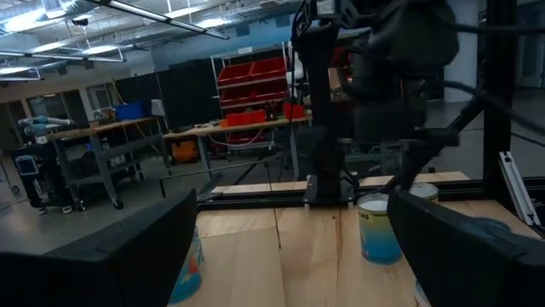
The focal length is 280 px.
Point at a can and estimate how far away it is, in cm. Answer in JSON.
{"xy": [381, 250], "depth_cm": 45.0}
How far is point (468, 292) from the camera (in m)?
0.07
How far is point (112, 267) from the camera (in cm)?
5.8
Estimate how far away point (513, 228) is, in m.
0.50
